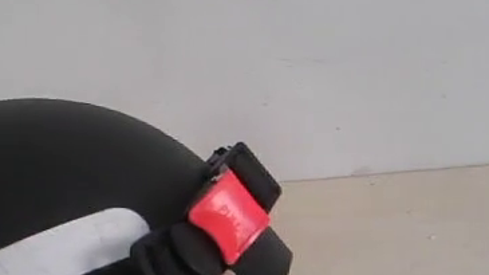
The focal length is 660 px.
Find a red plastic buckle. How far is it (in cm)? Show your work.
Location: (227, 213)
Opposite edges: (207, 192), (252, 243)
Size in pixels = √((252 − 207)² + (243 − 192)²) = 68 px
Actual size ≈ 2.4 cm
Distance = focal length × actual size / size in pixels = 660 × 2.4 / 68 = 23.3 cm
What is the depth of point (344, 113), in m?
0.664
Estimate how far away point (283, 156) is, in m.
0.733
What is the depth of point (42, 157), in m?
0.219
